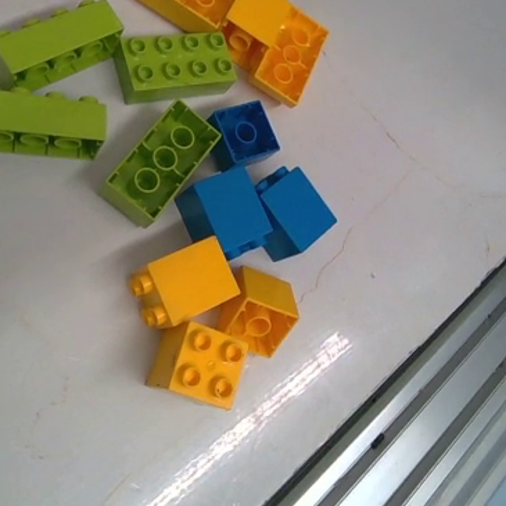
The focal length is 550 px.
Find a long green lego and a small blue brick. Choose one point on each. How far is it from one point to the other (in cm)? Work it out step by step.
Long green lego: pixel (150, 178), depth ≈ 27.9 cm
Small blue brick: pixel (221, 205), depth ≈ 27.7 cm
Offset across the image ≈ 3.9 cm
Depth offset = 27.9 − 27.7 = 0.2 cm
Distance = √(offset across the image² + depth offset²) = √(3.9² + 0.2²) = 3.9 cm
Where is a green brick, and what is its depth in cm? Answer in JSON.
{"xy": [47, 50], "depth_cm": 26.2}
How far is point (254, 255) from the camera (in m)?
0.311
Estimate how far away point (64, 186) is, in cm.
27.8
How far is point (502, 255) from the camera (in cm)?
39.3
